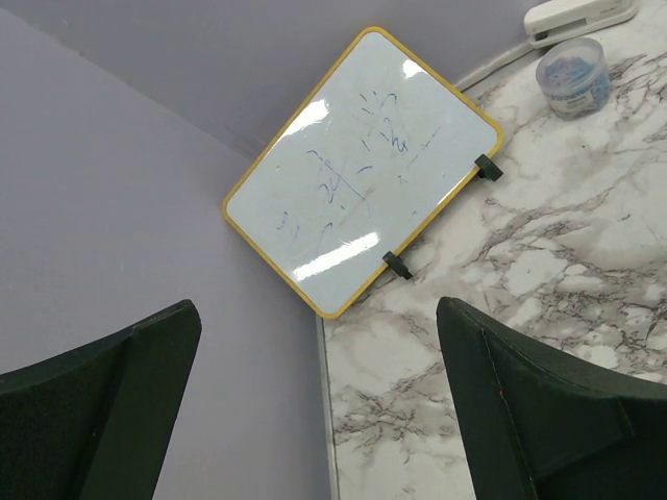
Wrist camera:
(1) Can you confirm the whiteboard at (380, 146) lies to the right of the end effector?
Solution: yes
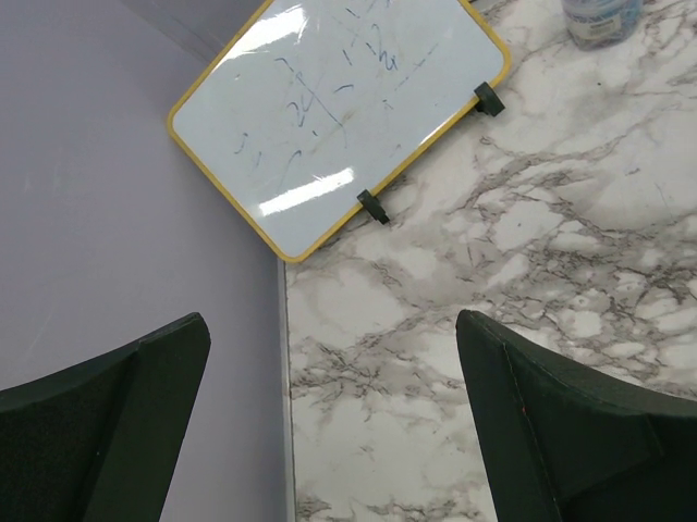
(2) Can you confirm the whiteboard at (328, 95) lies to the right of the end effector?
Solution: no
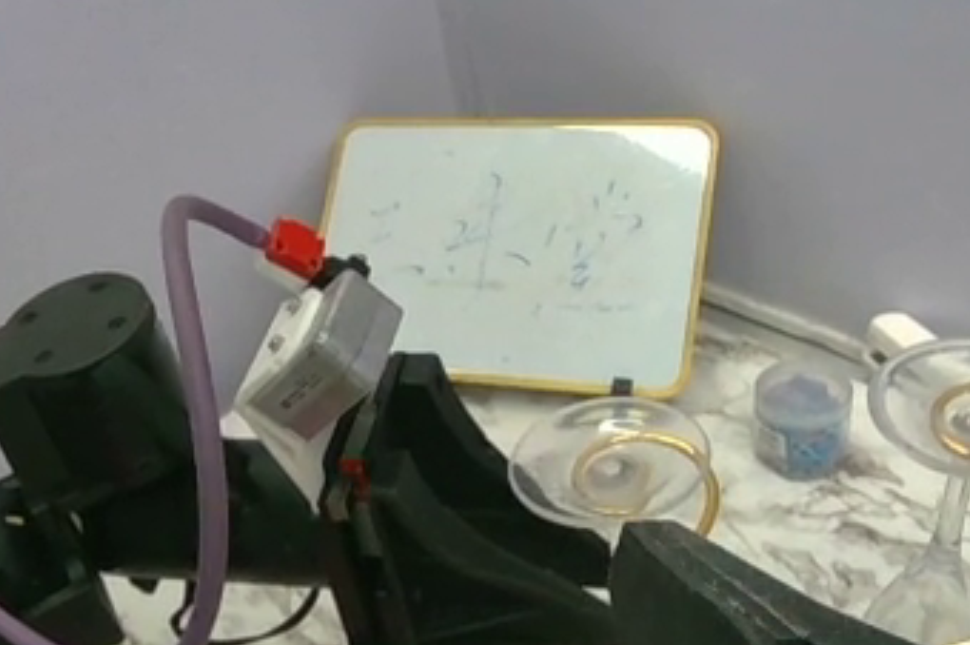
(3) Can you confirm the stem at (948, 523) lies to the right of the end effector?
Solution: yes
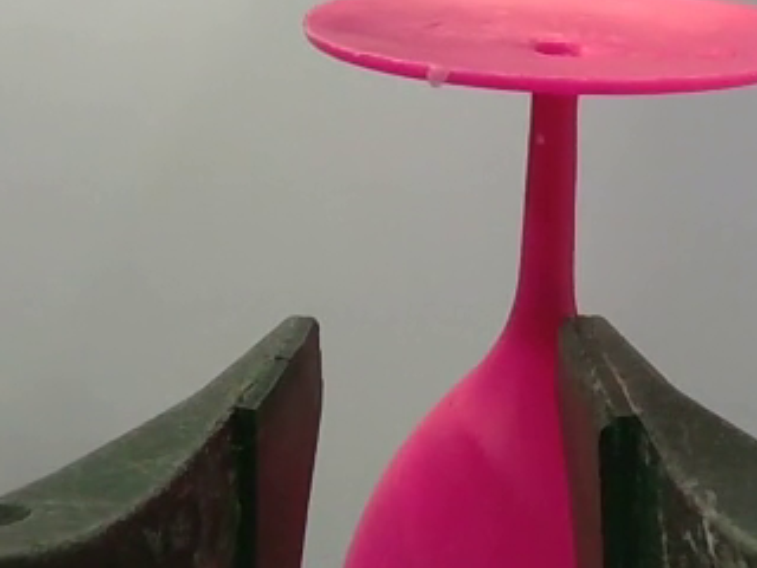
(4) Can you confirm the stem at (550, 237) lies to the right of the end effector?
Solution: yes
